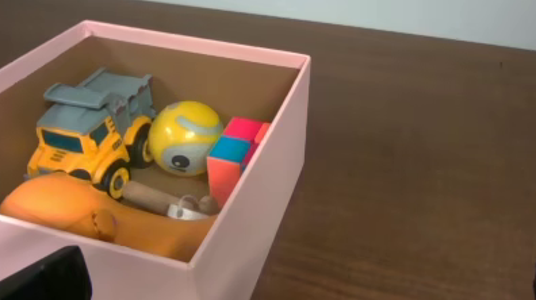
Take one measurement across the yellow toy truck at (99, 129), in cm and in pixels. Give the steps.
Actual span ≈ 7.3 cm
Edges: (43, 116), (147, 140)
Span in the image = √((147 − 43)² + (140 − 116)²) = 107 px
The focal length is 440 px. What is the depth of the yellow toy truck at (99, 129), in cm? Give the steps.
Depth = focal length × actual span / span in the image = 440 × 7.3 / 107 = 30.0 cm
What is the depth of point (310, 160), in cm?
37.5
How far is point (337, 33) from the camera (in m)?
0.597
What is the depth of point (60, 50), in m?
0.325
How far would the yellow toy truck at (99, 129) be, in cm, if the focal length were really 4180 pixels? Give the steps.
Depth = focal length × actual span / span in the image = 4180 × 7.3 / 107 = 285.2 cm
